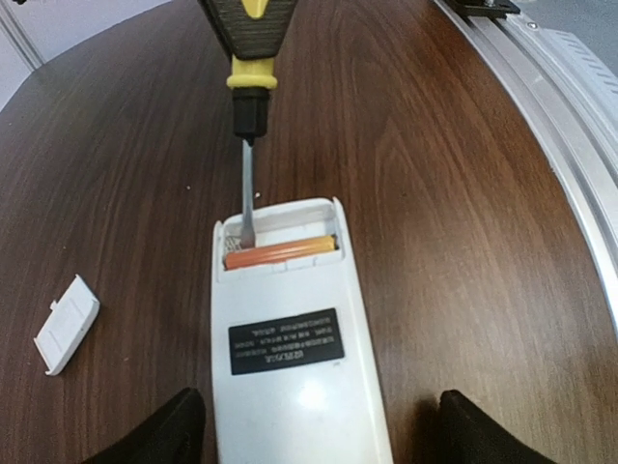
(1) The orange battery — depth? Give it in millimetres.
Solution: 116
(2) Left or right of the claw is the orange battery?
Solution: left
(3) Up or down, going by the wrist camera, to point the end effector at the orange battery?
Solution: up
